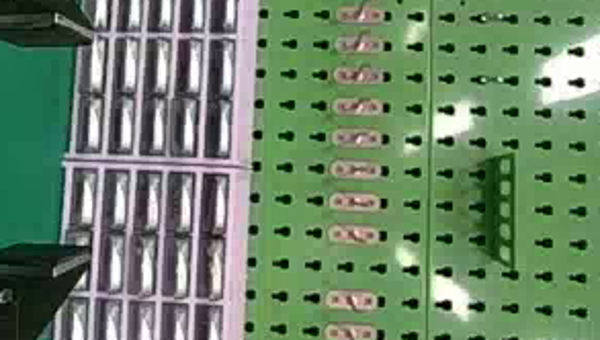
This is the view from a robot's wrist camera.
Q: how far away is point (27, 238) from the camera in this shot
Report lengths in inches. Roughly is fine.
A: 19 inches
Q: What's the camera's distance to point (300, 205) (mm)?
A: 695 millimeters
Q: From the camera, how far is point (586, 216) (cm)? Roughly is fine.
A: 69 centimeters
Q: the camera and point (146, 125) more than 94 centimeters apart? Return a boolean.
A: false
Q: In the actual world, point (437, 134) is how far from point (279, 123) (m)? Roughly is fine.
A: 0.25 meters
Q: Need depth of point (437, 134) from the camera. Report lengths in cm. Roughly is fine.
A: 69 centimeters
